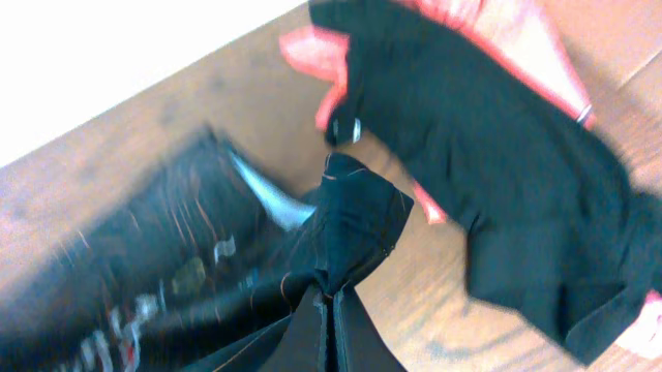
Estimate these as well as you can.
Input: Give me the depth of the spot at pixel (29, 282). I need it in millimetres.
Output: 430 millimetres
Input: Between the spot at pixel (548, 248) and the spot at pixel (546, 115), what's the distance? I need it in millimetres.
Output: 157 millimetres
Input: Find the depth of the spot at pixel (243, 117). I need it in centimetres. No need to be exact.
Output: 48 centimetres
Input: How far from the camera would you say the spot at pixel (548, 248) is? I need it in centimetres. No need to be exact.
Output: 35 centimetres
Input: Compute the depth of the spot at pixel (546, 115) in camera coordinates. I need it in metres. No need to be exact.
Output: 0.39 metres
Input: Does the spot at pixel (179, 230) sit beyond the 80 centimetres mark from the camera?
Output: no
